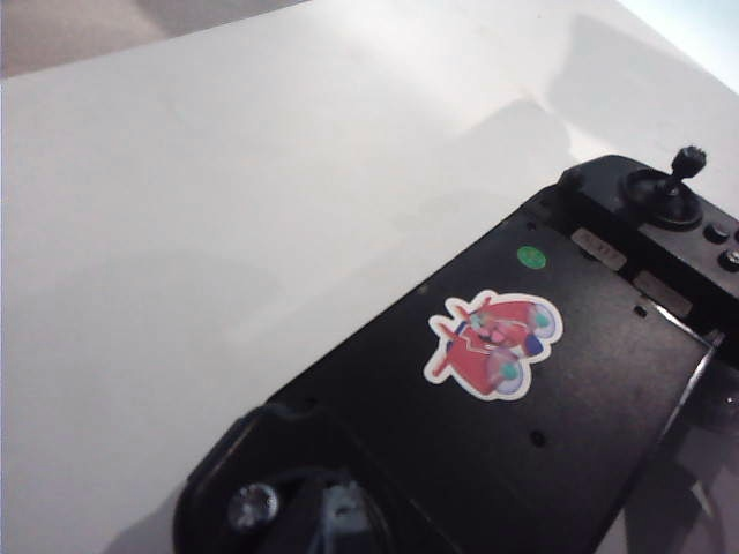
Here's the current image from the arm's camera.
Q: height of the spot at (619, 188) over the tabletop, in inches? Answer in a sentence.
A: It's 1.5 in up.
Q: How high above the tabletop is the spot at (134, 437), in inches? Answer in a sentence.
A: Its height is 0.0 in.
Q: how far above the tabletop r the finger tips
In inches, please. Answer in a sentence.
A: I'd estimate 2.2 in.
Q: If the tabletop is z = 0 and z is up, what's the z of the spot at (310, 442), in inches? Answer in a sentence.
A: Its height is 1.3 in.
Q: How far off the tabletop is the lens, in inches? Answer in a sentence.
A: The camera is at 6.1 in.
